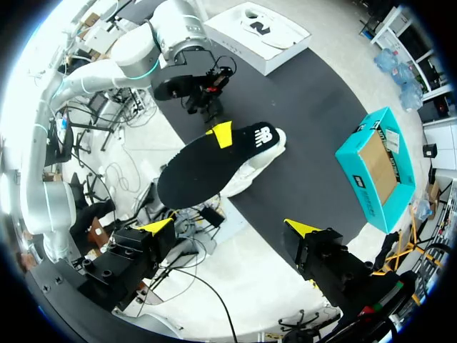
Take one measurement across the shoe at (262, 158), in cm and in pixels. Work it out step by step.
Physical size: about 27.1 cm
Endpoints: (227, 197), (285, 134)
Size in the image = sqrt((285 - 227)^2 + (197 - 134)^2) = 86 px
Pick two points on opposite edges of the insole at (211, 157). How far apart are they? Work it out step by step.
Physical size: about 7.9 cm
Endpoints: (196, 139), (229, 178)
Size in the image = sqrt((229 - 196)^2 + (178 - 139)^2) = 51 px
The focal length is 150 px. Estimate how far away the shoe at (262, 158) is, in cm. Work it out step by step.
Distance from the camera = focal length * physical size / size in the image = 150 * 27.1 / 86 = 47.3 cm
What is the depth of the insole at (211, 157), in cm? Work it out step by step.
Distance from the camera = focal length * physical size / size in the image = 150 * 7.9 / 51 = 23.2 cm
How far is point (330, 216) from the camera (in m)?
0.482
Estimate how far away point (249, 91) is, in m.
0.512
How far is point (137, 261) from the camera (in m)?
0.052
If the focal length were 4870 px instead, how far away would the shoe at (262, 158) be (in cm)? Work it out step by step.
Distance from the camera = focal length * physical size / size in the image = 4870 * 27.1 / 86 = 1534.6 cm
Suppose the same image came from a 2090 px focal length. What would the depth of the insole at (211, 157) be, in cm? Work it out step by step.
Distance from the camera = focal length * physical size / size in the image = 2090 * 7.9 / 51 = 323.7 cm
